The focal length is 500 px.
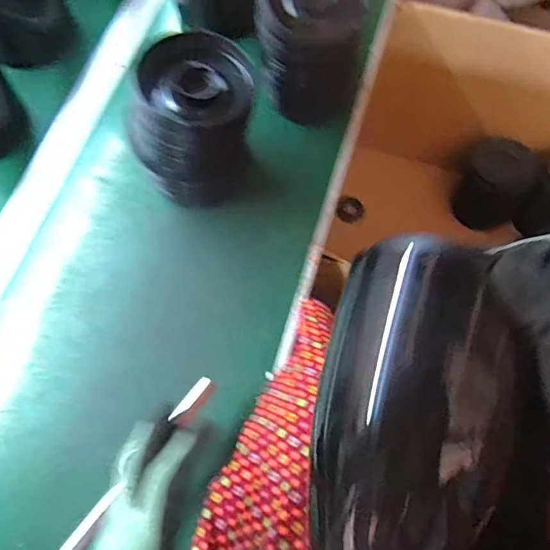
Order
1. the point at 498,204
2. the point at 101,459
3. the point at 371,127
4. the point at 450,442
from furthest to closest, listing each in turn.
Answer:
the point at 371,127 → the point at 498,204 → the point at 101,459 → the point at 450,442

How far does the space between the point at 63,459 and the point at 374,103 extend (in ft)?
3.02

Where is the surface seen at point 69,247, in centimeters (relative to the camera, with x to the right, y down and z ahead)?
(-24.9, -3.3, 60.1)

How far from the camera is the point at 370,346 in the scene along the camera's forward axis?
311 mm

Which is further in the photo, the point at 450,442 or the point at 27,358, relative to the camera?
the point at 27,358

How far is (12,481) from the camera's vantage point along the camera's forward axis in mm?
504

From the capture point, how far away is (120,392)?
54.3 cm

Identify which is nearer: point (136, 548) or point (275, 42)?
point (136, 548)

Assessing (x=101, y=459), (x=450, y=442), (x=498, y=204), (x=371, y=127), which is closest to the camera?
(x=450, y=442)

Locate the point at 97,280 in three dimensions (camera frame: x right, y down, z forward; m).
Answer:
(-0.209, 0.006, 0.585)

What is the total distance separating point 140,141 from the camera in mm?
534

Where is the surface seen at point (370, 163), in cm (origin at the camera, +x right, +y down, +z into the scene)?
(22.9, -26.8, 119.7)

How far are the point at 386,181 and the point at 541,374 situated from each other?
97.8 cm

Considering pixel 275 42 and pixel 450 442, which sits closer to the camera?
pixel 450 442

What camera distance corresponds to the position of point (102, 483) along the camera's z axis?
1.693 ft

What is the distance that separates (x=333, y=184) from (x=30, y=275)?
1.260 ft

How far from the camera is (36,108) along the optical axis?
0.67 m

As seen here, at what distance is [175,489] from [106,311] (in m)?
0.21

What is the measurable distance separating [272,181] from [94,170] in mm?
228

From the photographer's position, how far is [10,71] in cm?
69.4

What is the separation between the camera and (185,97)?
0.51 m

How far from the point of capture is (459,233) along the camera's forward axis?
111.4 centimetres

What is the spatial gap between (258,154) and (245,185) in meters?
0.04
